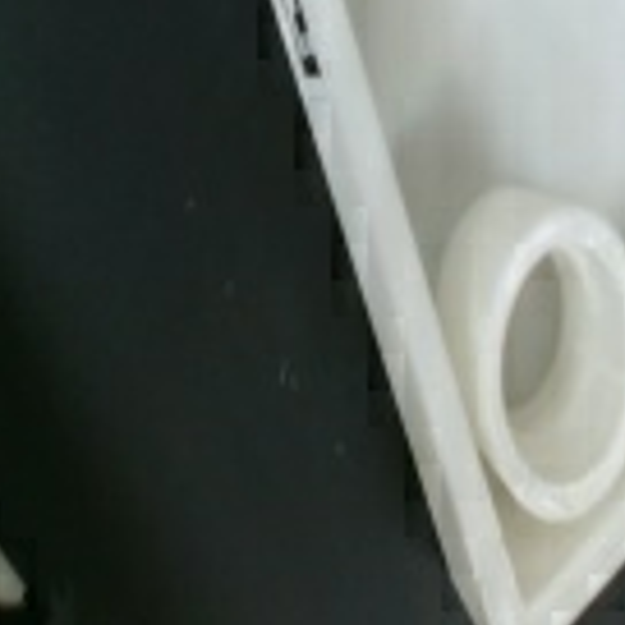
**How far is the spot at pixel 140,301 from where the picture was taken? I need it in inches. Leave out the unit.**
5.7

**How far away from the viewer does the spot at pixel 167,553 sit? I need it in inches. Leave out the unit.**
6.0

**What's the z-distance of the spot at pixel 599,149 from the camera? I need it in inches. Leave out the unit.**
6.2

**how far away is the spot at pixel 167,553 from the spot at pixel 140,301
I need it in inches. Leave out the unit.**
1.2

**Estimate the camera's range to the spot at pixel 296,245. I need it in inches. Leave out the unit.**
5.9

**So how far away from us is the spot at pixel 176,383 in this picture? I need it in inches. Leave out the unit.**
5.8

